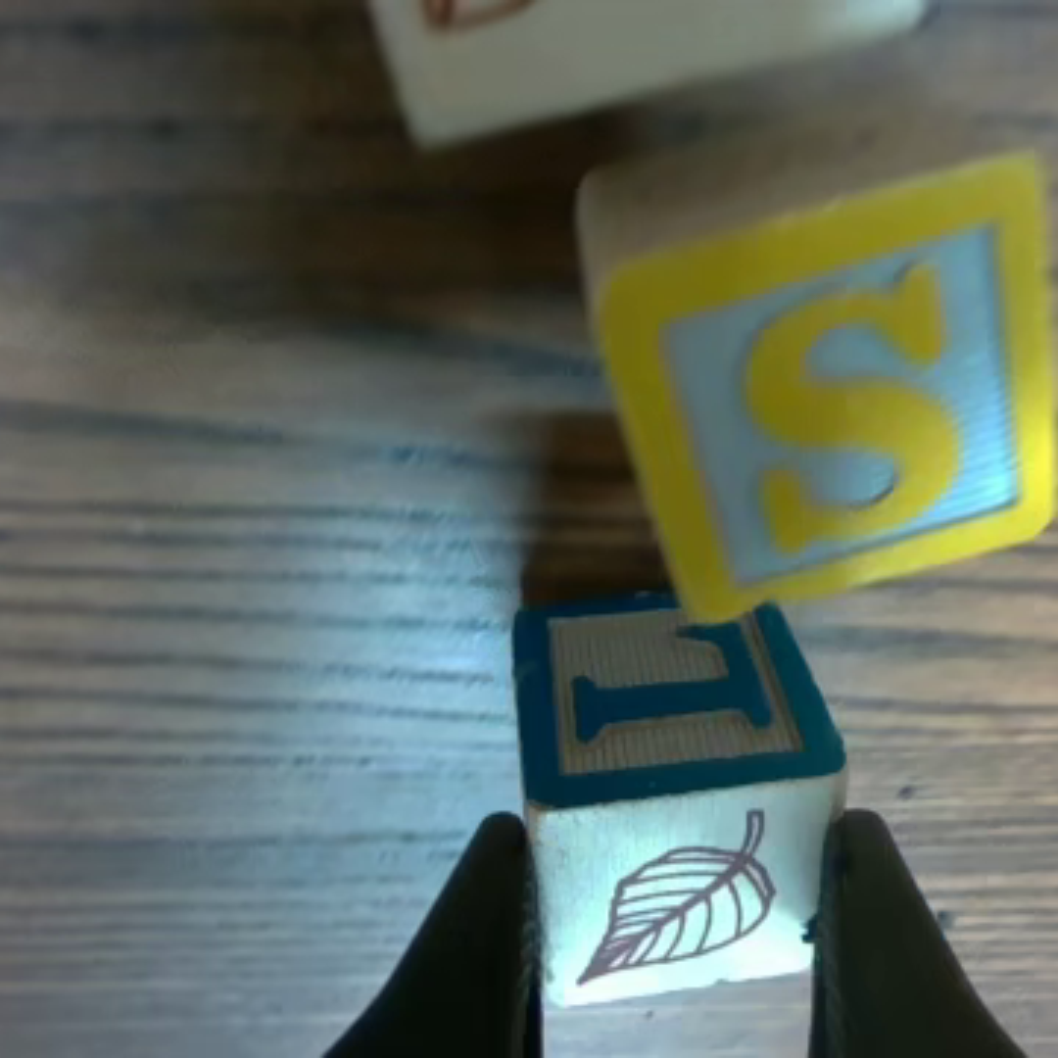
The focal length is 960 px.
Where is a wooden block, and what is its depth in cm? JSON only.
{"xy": [680, 745], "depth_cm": 8.5}
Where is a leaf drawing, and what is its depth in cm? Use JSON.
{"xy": [695, 897], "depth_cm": 8.5}
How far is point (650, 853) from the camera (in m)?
0.082
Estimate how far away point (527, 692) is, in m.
0.091
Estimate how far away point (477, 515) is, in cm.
10.3
